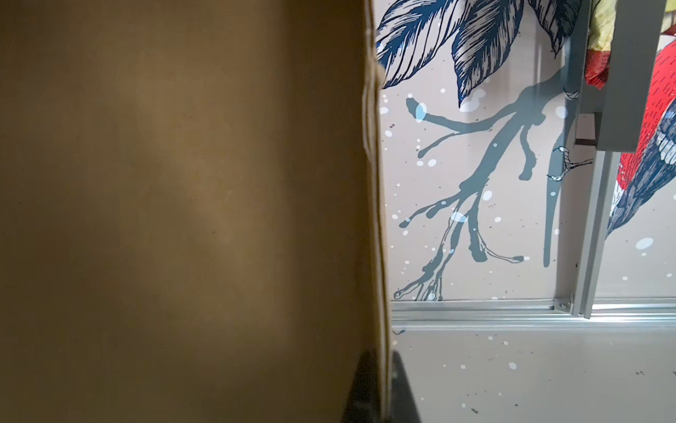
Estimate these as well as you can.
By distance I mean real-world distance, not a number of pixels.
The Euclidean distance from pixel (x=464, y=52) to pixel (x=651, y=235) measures 0.445 meters.
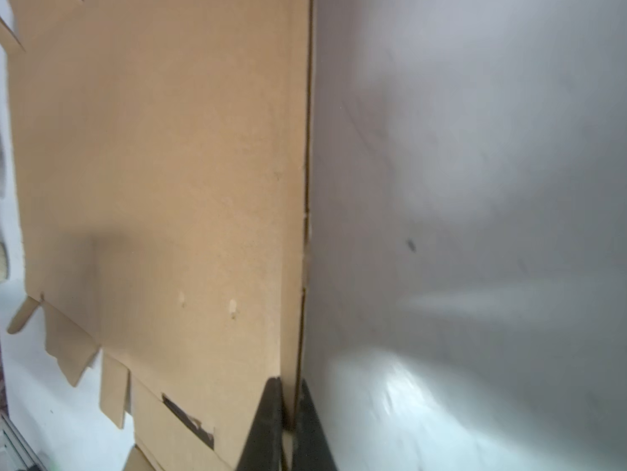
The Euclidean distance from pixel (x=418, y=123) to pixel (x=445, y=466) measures 0.111 meters.
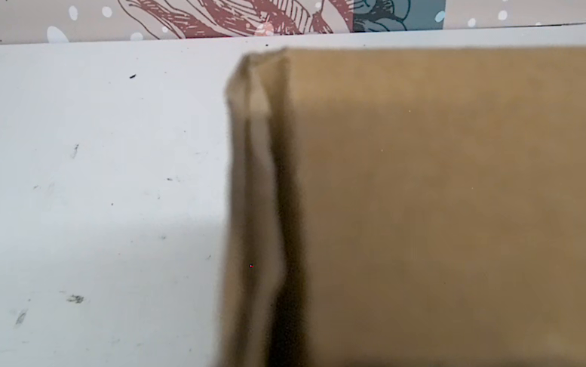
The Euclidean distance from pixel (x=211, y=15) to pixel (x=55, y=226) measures 0.268 meters.
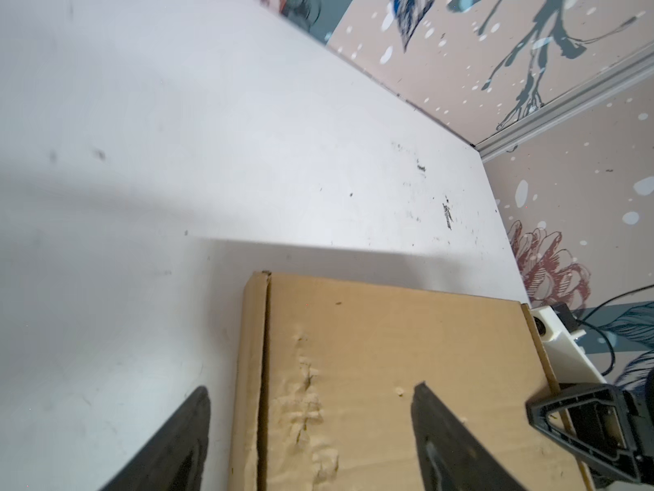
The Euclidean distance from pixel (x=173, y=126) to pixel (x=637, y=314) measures 0.844 meters.
